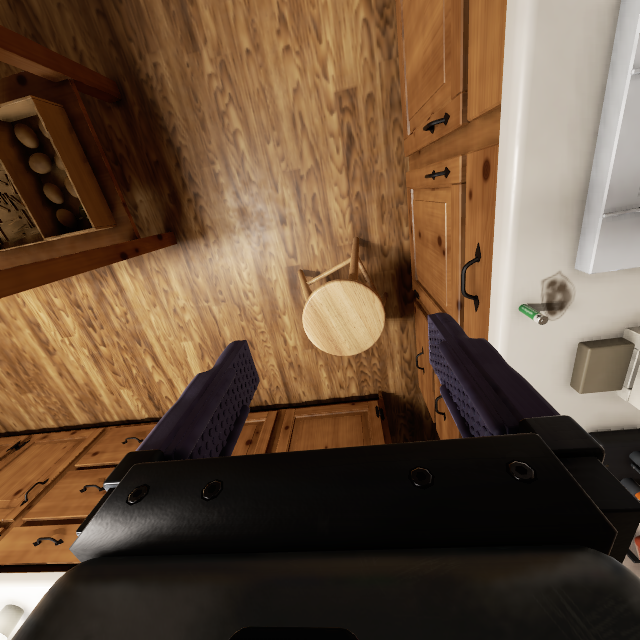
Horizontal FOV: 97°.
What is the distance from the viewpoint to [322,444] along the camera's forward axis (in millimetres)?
1310

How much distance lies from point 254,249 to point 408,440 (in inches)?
58.03

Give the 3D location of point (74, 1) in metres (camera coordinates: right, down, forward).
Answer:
(-0.896, -1.163, 1.027)

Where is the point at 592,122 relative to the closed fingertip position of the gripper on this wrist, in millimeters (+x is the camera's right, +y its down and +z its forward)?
(322, -256, 189)

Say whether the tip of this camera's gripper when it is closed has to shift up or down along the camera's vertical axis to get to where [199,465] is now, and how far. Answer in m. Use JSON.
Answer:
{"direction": "down", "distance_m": 0.018}

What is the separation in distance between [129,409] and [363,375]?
1540 mm

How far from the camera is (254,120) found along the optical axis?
3.734ft

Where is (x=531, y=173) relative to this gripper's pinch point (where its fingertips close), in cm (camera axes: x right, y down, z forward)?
(26.7, -20.8, 21.5)

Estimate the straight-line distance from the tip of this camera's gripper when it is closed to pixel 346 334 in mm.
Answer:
860

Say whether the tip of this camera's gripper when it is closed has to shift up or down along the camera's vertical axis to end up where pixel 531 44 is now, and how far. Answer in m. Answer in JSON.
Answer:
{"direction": "up", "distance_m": 0.327}

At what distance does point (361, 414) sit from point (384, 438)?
7.01 inches

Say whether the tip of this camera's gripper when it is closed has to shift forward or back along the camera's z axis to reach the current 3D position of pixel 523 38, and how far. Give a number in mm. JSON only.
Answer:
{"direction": "forward", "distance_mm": 166}

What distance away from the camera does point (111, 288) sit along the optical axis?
4.897 ft

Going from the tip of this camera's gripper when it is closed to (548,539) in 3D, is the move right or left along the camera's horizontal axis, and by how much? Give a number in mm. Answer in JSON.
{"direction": "right", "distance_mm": 25}

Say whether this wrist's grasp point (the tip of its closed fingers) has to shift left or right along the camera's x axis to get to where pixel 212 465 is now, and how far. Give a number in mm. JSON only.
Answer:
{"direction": "left", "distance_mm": 35}

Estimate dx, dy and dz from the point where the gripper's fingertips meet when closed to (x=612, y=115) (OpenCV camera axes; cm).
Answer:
(32.7, -25.1, 17.1)

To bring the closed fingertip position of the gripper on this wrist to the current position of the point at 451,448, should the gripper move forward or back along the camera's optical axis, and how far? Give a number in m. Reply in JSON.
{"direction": "back", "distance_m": 0.094}

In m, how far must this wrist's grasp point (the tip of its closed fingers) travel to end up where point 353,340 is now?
0.871

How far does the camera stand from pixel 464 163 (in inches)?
22.73

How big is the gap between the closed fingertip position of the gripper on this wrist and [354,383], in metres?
1.534
